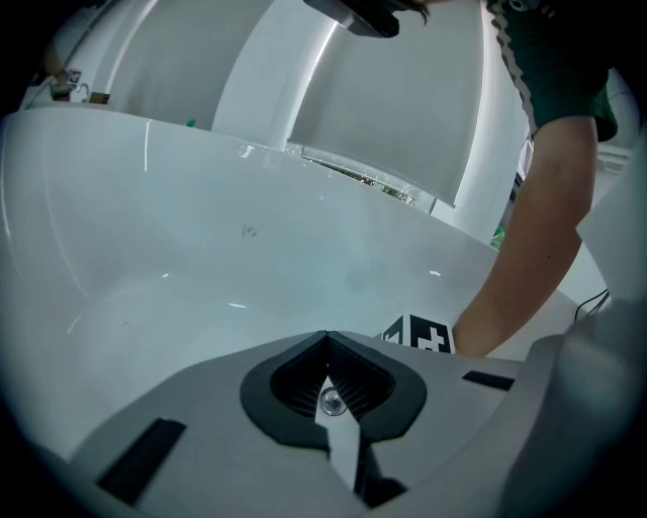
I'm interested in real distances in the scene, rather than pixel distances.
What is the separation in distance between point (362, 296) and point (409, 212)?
25.0 centimetres

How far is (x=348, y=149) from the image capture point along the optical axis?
0.501 m

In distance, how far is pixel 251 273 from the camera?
1.296 ft

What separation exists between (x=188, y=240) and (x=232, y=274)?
0.571 ft

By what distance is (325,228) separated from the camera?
0.358 meters

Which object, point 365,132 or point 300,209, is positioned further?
point 365,132

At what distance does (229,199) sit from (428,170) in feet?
2.396

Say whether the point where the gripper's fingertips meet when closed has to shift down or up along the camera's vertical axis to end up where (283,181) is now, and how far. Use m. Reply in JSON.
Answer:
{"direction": "up", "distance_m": 0.232}

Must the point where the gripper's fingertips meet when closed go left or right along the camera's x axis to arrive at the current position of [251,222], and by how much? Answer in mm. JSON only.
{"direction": "left", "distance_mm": 194}

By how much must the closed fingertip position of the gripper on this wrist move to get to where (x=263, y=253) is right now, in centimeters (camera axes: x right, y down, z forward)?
(-16.6, -6.5, 27.1)

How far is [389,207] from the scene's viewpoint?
333 millimetres

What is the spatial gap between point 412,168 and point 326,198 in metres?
0.458

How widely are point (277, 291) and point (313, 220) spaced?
21.9cm

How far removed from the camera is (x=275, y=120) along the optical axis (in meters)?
0.366

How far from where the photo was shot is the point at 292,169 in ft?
1.048

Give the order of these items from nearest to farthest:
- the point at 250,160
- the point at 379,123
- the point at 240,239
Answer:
the point at 250,160, the point at 240,239, the point at 379,123

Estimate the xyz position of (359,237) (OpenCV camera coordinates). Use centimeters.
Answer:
(8.5, -5.0, 36.1)

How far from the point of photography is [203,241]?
1.213 feet

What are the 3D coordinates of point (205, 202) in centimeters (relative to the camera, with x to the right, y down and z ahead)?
(-32.3, -15.0, 34.2)

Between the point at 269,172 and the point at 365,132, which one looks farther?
the point at 365,132

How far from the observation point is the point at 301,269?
392mm

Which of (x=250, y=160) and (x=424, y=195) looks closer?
(x=250, y=160)

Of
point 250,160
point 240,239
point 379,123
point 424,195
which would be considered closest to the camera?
point 250,160

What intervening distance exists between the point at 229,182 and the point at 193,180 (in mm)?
126

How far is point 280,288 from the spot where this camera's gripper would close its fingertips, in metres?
0.324

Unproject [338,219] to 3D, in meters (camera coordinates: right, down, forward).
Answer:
(0.032, -0.091, 0.350)

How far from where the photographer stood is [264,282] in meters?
0.401
